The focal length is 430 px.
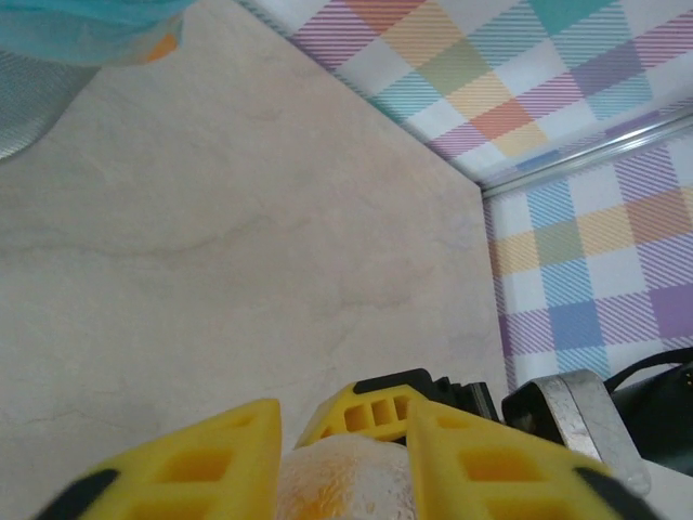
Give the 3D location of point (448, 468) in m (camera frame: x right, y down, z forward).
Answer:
(0.016, 0.031, 0.063)

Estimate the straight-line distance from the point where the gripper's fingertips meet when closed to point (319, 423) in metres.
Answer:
0.101

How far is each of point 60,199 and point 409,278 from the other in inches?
18.23

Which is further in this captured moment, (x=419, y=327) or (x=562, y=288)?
(x=562, y=288)

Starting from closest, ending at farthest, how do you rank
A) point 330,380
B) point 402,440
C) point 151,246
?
1. point 402,440
2. point 151,246
3. point 330,380

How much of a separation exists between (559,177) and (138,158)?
843 mm

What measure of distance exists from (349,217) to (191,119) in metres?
0.235

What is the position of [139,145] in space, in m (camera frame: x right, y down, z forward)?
(-0.178, -0.102, 0.374)

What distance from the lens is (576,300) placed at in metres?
0.834

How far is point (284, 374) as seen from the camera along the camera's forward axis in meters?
0.430

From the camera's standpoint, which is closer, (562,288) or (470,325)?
(470,325)

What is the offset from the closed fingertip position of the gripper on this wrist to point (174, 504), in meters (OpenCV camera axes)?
(-0.023, -0.002, -0.036)

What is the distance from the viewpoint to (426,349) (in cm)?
63.3

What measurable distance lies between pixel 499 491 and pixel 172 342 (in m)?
0.339

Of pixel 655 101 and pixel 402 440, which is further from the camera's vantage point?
pixel 655 101

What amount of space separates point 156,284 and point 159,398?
0.092m

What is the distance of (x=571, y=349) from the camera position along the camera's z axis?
0.821 meters

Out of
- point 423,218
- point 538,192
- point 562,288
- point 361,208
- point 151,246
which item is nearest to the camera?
point 151,246

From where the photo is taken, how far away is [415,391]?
196 millimetres

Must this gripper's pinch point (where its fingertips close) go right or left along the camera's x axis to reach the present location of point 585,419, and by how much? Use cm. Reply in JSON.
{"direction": "right", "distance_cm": 8.4}

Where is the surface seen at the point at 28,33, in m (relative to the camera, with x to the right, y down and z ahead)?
(-0.099, -0.073, 0.134)

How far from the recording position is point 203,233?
1.313 feet

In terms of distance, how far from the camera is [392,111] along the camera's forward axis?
74.8 centimetres

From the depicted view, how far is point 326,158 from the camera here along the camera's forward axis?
1.866ft

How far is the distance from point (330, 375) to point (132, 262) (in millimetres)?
242

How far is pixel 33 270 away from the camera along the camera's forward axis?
0.961 ft

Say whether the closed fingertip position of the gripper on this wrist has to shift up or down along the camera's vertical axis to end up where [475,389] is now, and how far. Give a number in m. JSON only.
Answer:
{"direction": "down", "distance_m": 0.029}
